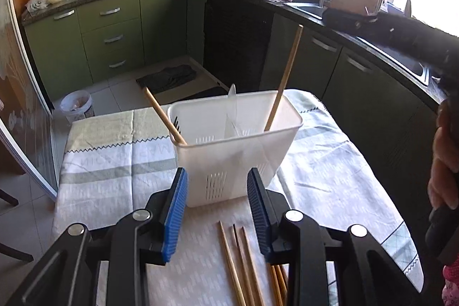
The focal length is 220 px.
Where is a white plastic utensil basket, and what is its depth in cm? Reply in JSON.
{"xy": [236, 151], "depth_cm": 22.3}
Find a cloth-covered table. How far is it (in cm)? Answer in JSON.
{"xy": [112, 158], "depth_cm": 36.2}
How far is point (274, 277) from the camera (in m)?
0.235
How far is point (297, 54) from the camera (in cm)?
98.2
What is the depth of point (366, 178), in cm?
35.7
